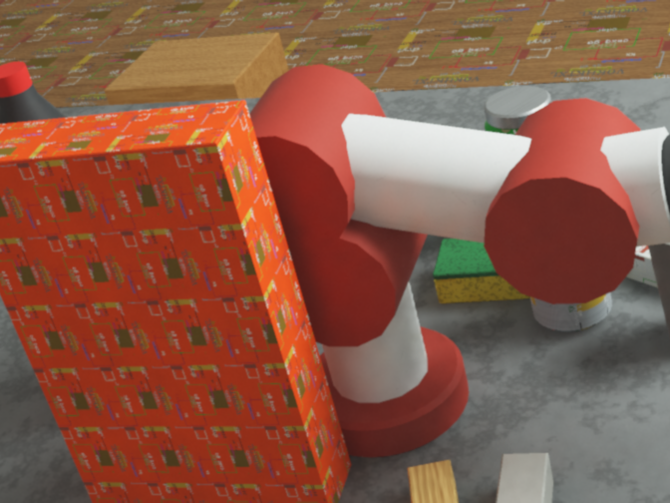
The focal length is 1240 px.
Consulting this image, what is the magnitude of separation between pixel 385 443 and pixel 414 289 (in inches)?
9.05

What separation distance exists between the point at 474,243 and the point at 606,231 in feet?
1.085

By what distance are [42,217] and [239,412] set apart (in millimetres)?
195

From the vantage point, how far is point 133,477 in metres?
0.946

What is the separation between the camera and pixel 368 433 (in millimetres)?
945

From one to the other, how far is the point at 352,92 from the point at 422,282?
0.300 meters

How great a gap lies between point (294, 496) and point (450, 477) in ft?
0.381

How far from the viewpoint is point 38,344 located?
35.06 inches

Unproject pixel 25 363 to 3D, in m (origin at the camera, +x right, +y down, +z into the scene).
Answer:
(-0.297, 0.108, 1.191)

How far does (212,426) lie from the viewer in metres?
0.893

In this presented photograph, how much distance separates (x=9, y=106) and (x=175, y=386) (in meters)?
0.268

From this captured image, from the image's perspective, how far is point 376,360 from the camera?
942mm

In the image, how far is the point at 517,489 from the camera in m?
0.854

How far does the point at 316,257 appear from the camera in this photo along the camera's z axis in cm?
87.7

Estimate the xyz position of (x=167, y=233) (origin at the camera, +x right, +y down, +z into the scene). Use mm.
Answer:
(-108, -12, 803)

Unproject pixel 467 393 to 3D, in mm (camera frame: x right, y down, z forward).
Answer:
(105, 113, 989)

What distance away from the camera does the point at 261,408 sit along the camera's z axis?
87.0 cm

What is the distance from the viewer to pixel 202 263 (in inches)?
31.88
